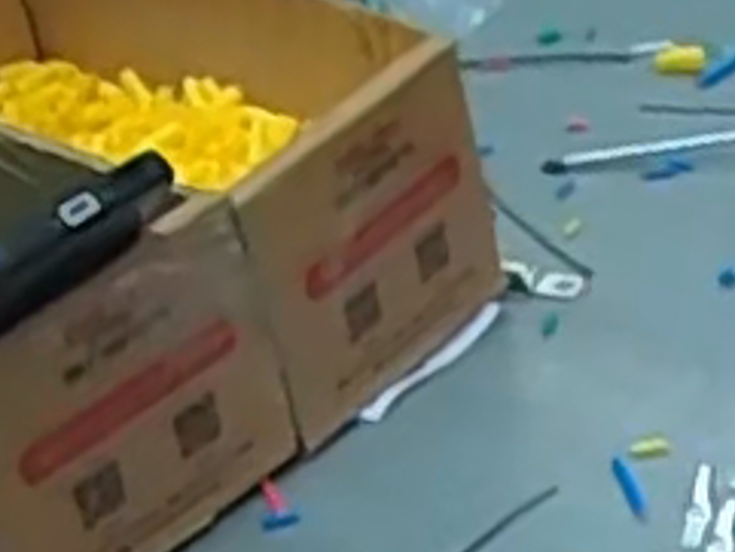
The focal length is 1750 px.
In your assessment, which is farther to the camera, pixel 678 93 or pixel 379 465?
pixel 678 93

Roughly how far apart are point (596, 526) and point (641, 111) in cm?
33.6

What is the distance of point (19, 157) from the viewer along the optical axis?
67.7 centimetres

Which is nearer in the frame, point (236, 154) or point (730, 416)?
point (730, 416)

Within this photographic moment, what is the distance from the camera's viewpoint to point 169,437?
1.969 feet

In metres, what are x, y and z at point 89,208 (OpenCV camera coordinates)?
(-0.080, -0.019, 0.520)

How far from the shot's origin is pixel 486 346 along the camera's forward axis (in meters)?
0.700

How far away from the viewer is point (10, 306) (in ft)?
1.739

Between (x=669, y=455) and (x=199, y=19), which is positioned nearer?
(x=669, y=455)

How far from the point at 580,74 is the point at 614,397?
318mm

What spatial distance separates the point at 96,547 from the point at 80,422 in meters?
0.046

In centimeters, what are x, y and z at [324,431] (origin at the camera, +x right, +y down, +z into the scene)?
(-1.6, 5.8, 65.4)

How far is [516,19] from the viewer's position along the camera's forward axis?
0.997 meters

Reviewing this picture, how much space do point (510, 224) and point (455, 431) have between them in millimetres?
159

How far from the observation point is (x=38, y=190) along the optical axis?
678mm

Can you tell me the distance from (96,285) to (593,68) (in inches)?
17.35

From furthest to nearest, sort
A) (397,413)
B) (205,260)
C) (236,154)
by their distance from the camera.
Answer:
(236,154)
(397,413)
(205,260)

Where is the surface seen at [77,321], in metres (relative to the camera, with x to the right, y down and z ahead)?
(-0.089, 0.014, 0.553)

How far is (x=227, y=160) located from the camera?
76.3cm

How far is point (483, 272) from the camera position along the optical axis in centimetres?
71.4

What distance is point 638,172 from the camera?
0.808 meters

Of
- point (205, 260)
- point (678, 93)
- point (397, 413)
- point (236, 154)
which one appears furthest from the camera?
point (678, 93)

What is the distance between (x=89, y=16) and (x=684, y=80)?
0.297 meters
